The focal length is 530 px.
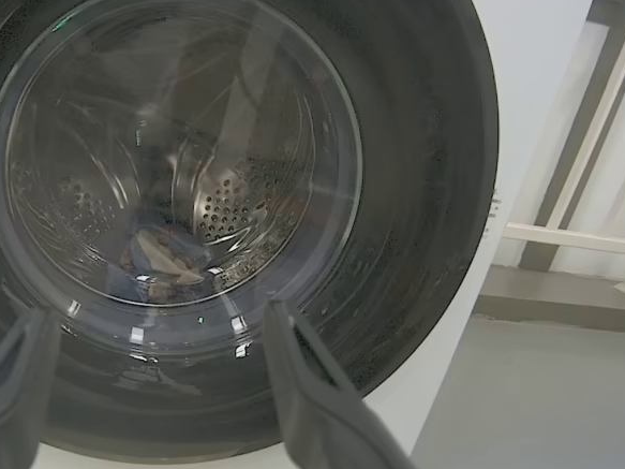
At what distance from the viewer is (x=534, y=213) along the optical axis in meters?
1.351

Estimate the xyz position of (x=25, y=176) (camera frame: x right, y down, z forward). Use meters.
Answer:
(-0.211, -0.043, 0.356)

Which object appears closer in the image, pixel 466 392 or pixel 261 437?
pixel 261 437

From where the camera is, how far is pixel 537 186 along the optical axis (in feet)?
4.350

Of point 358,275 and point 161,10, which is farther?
point 358,275

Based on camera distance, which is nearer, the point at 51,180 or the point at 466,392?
the point at 51,180

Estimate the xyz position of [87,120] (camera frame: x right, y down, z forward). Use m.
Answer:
(-0.165, -0.085, 0.365)

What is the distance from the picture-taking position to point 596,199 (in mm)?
1281

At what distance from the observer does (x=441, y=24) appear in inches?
14.24

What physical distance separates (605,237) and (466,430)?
0.590 meters

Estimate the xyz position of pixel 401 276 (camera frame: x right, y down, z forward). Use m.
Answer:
(0.066, 0.032, 0.435)

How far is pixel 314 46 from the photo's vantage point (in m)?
0.366

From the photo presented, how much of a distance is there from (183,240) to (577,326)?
1.282 metres

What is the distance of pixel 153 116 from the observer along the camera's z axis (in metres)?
0.382

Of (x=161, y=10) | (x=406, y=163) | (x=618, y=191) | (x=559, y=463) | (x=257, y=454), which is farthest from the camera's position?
(x=618, y=191)

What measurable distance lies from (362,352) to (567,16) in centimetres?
29.5

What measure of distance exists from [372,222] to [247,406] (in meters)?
0.176

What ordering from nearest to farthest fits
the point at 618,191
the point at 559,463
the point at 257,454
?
the point at 257,454 → the point at 559,463 → the point at 618,191

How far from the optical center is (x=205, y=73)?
0.371 meters

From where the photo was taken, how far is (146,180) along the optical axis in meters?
0.402

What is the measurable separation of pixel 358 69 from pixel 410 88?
38mm

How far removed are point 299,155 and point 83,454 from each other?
299mm

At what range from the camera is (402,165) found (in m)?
0.410
